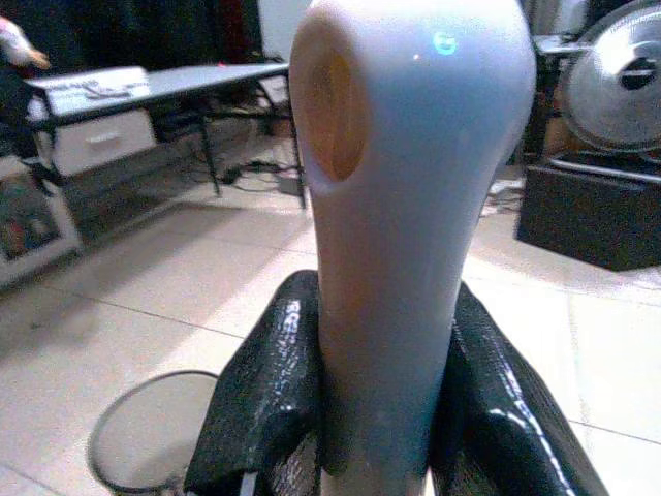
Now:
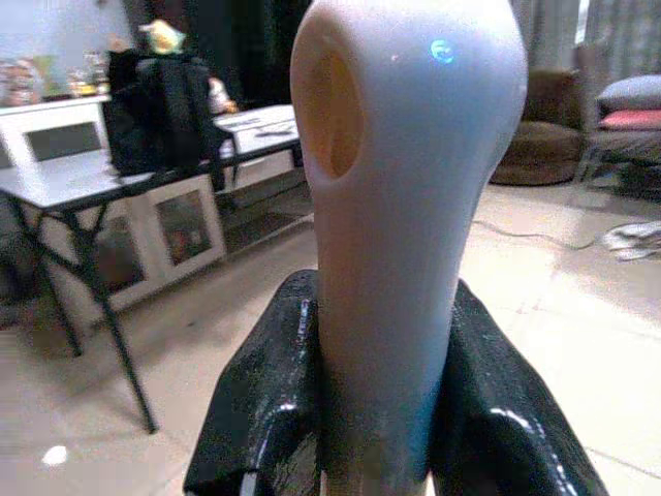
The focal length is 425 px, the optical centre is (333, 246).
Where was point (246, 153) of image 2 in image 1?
[69, 116]
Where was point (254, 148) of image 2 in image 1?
[81, 111]
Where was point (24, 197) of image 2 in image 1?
out of view
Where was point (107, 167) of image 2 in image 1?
out of view
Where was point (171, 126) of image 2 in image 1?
out of view
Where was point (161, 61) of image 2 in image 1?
out of view
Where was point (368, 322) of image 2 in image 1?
on the gripper
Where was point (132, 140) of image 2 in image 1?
out of view
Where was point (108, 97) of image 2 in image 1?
out of view
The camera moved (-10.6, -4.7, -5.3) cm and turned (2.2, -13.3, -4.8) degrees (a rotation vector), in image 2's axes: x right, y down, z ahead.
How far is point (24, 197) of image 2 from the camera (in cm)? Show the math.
In image 1: out of view, so can't triangulate
Depth by eye ~ 85.8 cm
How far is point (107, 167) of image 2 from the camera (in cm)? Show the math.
In image 1: out of view, so can't triangulate
Depth by eye ~ 108.3 cm
